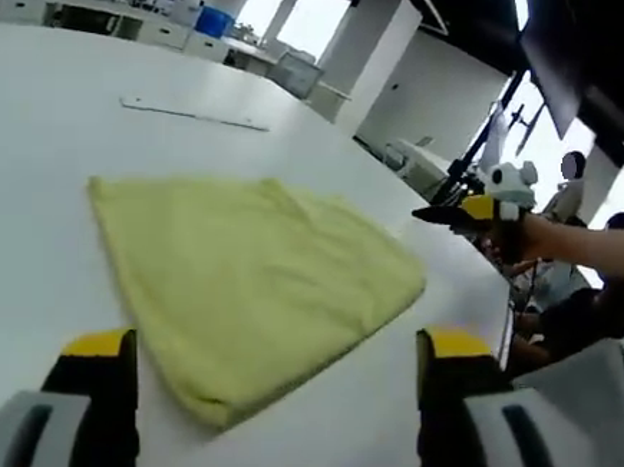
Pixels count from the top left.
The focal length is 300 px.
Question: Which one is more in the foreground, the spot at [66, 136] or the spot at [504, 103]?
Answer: the spot at [66, 136]

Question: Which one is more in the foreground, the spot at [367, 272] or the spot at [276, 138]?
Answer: the spot at [367, 272]

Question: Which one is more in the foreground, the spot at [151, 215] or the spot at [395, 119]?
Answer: the spot at [151, 215]

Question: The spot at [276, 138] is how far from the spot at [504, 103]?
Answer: 0.823 m

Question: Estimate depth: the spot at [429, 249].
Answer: 0.523 m

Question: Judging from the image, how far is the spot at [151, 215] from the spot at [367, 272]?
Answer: 0.230 m

